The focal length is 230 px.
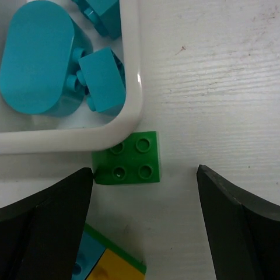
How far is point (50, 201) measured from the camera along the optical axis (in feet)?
0.30

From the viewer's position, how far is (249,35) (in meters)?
0.15

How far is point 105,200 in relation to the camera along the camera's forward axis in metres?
0.17

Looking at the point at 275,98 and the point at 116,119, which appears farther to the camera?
the point at 275,98

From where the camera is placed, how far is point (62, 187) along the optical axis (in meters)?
0.11

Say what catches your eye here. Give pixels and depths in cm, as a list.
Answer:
- bench (245,87): 14.8 cm
- tray (52,143): 7.1 cm

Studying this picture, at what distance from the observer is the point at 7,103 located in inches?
5.41

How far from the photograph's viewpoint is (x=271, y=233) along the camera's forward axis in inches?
2.08

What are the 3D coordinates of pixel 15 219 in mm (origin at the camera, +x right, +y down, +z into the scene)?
(-38, 24, 71)

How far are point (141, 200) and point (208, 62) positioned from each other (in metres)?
0.10

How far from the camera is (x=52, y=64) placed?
0.420ft

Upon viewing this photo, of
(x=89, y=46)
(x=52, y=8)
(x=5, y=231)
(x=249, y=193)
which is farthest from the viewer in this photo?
(x=89, y=46)

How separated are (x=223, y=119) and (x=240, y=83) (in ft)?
0.09

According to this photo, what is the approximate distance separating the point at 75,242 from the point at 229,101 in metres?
0.12

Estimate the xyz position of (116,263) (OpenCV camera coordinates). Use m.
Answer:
(-0.015, 0.079, 0.146)

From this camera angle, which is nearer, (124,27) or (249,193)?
(124,27)

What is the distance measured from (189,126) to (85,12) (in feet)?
0.30

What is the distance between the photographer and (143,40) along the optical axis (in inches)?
6.20
